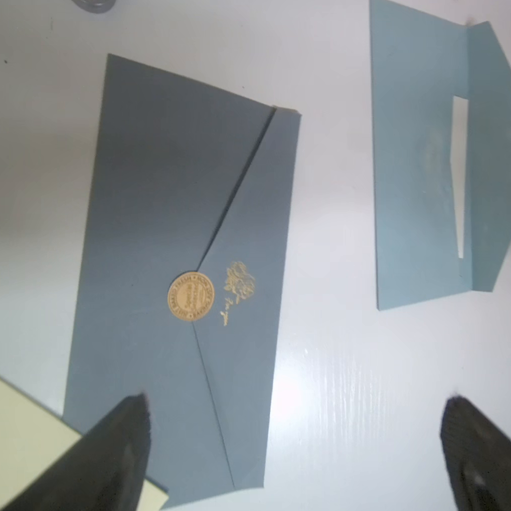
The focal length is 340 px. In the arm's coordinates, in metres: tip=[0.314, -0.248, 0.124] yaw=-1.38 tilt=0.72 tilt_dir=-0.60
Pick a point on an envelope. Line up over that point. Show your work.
Envelope: at (195, 149)
Going straight down, the gripper lands at: (193, 324)
Error right in the image ≈ 0.000 m
Error up in the image ≈ 0.092 m
Image right, in the arm's axes = (cos(yaw), sin(yaw)) = (cos(-1.38), sin(-1.38)) = (0.190, -0.982)
Image up, in the arm's axes = (-sin(yaw), cos(yaw)) = (0.982, 0.190)
Move = error right × image right + error up × image up = 0.000 × (0.190, -0.982) + 0.092 × (0.982, 0.190) = (0.090, 0.017) m
New position = tip + move = (0.314, -0.248) + (0.090, 0.017) = (0.404, -0.231) m
Distance to move = √(0.090² + 0.017²) = 0.092 m
Lined up before moving (within 0.02 m)? 0.092 ≥ 0.02, so no
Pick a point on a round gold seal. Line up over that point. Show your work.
Round gold seal: at (192, 289)
Going straight down, the gripper lands at: (193, 324)
Error right in the image ≈ -0.001 m
Error up in the image ≈ 0.018 m
Image right, in the arm's axes = (cos(yaw), sin(yaw)) = (cos(-1.38), sin(-1.38)) = (0.190, -0.982)
Image up, in the arm's axes = (-sin(yaw), cos(yaw)) = (0.982, 0.190)
Move = error right × image right + error up × image up = -0.001 × (0.190, -0.982) + 0.018 × (0.982, 0.190) = (0.017, 0.004) m
New position = tip + move = (0.314, -0.248) + (0.017, 0.004) = (0.331, -0.244) m
Distance to move = √(0.017² + 0.004²) = 0.017 m
Lined up before moving (within 0.02 m)? 0.017 < 0.02, so yes
